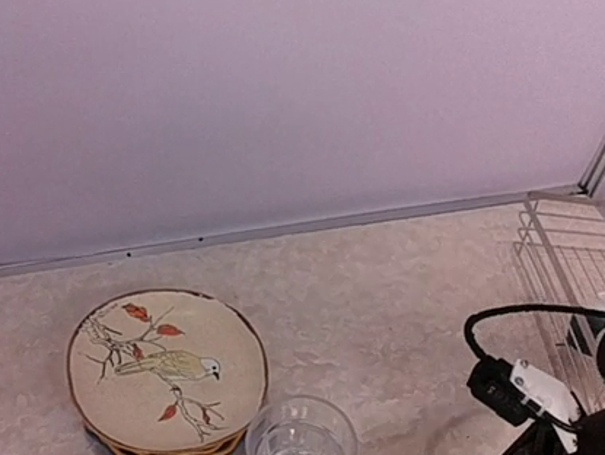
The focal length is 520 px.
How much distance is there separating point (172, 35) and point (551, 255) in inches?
20.56

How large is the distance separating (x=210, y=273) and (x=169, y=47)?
0.953ft

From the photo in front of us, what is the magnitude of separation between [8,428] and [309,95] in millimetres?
519

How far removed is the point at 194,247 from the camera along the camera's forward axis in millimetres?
693

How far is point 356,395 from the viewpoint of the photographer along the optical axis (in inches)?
21.64

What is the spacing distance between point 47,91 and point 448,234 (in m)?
0.594

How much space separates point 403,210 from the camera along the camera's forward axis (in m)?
0.813

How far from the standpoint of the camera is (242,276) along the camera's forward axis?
25.98 inches

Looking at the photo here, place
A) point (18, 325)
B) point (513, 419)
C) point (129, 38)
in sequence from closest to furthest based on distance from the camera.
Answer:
point (513, 419)
point (129, 38)
point (18, 325)

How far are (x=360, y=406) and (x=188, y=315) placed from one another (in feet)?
0.693

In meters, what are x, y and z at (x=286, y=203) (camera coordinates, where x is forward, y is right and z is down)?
(0.732, -0.023, -0.034)

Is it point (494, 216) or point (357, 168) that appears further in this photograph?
point (494, 216)

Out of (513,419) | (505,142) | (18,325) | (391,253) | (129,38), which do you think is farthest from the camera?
(505,142)

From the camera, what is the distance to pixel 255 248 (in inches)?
27.62

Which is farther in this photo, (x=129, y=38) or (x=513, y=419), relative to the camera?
(x=129, y=38)

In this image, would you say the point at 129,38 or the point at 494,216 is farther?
the point at 494,216

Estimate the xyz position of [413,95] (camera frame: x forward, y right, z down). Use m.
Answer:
(0.676, 0.151, -0.180)

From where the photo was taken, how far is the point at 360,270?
0.695m

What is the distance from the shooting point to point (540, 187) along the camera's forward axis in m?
0.936

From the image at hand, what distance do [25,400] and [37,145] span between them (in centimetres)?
28.6

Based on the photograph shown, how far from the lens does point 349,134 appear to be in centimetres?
68.5

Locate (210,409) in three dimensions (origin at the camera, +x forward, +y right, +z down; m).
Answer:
(0.459, -0.086, 0.170)

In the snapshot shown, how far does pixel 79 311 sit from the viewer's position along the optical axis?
582mm
